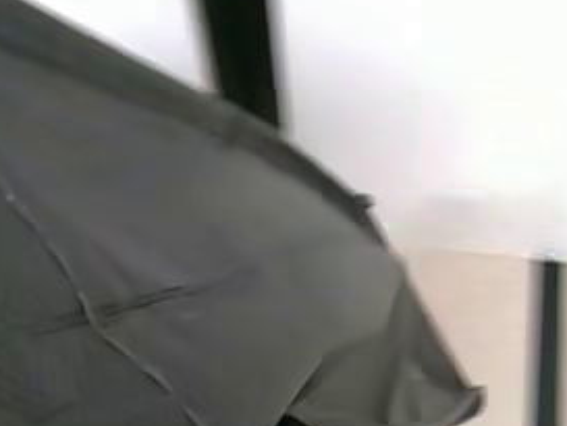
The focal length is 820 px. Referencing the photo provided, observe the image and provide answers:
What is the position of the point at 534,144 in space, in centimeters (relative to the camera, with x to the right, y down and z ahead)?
(13.4, -3.5, 47.6)

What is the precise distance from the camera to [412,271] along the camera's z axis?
1.846 feet

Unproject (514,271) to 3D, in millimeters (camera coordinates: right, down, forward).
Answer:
(148, 40, 557)

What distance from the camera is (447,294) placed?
0.551m

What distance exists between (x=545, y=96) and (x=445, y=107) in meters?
0.048

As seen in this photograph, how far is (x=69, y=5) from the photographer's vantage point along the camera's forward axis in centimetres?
44.3

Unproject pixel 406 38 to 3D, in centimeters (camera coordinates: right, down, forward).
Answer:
(5.8, -8.4, 42.8)

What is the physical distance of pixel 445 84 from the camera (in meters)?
0.449

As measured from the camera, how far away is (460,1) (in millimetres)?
406

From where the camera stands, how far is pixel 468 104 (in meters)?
0.458

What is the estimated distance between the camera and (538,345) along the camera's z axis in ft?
1.722

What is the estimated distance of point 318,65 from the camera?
1.475ft

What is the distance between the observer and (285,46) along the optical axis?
442 mm
